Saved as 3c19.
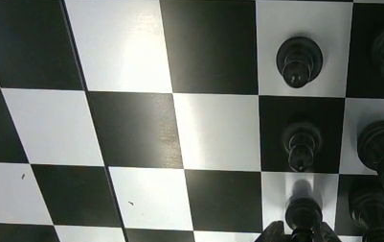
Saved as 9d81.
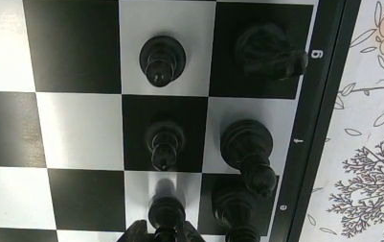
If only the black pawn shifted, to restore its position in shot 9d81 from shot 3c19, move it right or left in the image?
Left.
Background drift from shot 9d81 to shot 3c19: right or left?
Right.
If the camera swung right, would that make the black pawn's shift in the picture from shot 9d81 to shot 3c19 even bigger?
No.
